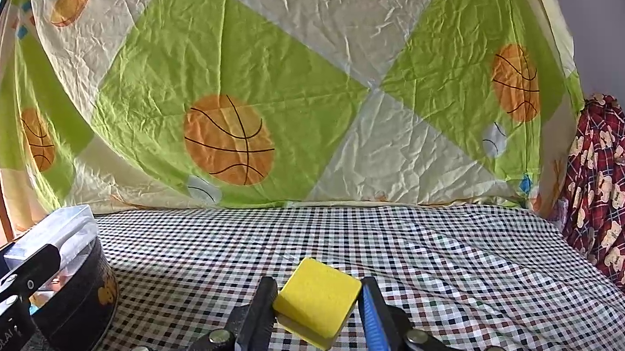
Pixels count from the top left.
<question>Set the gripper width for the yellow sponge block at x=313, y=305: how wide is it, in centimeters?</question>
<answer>2.9cm</answer>
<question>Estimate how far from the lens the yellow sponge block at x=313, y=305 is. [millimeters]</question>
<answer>105mm</answer>
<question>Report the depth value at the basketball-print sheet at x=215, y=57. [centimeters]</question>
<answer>36.2cm</answer>
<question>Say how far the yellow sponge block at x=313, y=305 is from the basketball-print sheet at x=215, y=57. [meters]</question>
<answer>0.416m</answer>
